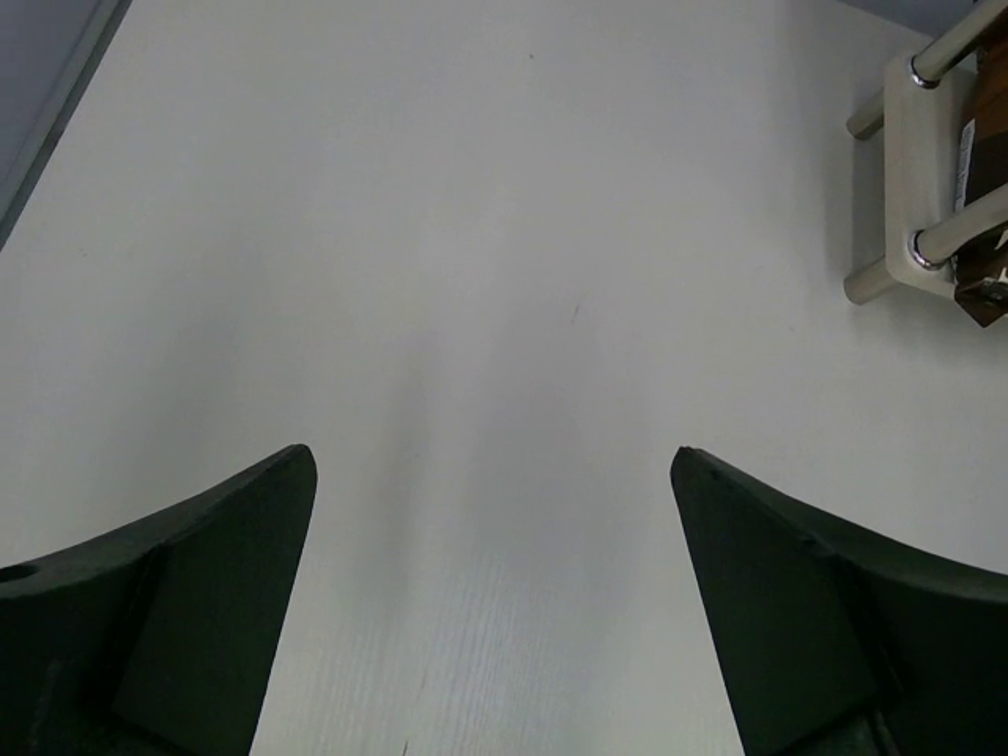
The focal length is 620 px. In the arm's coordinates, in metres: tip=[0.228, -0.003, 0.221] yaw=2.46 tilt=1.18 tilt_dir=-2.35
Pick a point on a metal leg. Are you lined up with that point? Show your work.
Metal leg: at (867, 284)
Where the gripper would land if lowered straight down: (419, 527)
Gap right in the image ~ 0.321 m
Gap up in the image ~ 0.182 m
Image right, in the arm's axes = (cos(yaw), sin(yaw)) = (cos(2.46), sin(2.46)) = (-0.777, 0.630)
Image up, in the arm's axes = (-sin(yaw), cos(yaw)) = (-0.630, -0.777)
Move = gap right * image right + gap up * image up = 0.321 * (-0.777, 0.630) + 0.182 * (-0.630, -0.777) = (-0.364, 0.061) m
Goal = tip + move = (0.228, -0.003) + (-0.364, 0.061) = (-0.136, 0.058) m
Length of the move = sqrt((-0.364)**2 + 0.061**2) = 0.369 m
Lined up (within 0.02 m)? 0.369 >= 0.02, so no
